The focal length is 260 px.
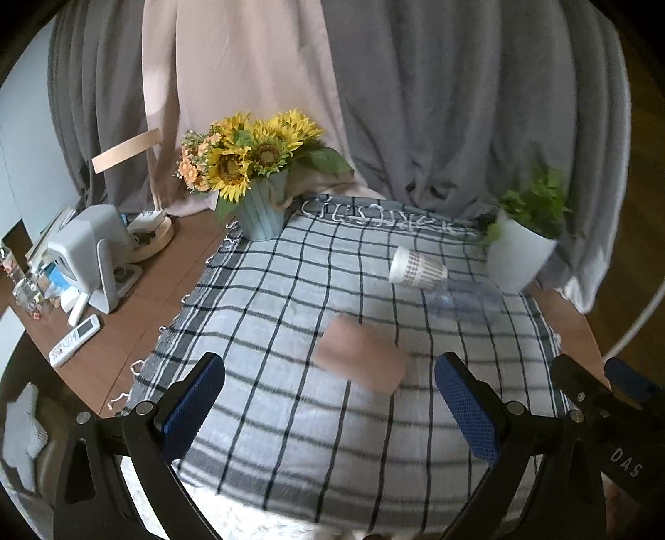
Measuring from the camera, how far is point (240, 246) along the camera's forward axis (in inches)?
20.60

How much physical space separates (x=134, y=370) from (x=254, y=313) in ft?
0.749

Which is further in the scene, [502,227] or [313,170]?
[313,170]

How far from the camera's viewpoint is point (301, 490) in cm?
21.0

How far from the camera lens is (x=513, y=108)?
0.326 m

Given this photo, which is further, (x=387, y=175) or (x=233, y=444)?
(x=387, y=175)

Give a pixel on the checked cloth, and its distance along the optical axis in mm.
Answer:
(291,436), 259 mm

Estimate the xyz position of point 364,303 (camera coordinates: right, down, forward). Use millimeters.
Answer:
(58, 35, 416)

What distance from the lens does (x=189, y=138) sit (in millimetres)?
342

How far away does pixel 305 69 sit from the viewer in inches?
14.79

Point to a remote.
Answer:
(75, 339)

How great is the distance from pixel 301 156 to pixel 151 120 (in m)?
0.448

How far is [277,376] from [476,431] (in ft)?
0.952

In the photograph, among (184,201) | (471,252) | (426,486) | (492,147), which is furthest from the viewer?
(184,201)

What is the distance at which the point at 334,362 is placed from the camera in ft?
0.943

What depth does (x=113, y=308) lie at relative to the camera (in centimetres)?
37.2

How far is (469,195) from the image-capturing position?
0.480m

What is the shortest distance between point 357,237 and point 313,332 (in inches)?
10.34

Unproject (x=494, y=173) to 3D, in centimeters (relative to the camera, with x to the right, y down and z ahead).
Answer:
(37.3, -24.5, 45.2)
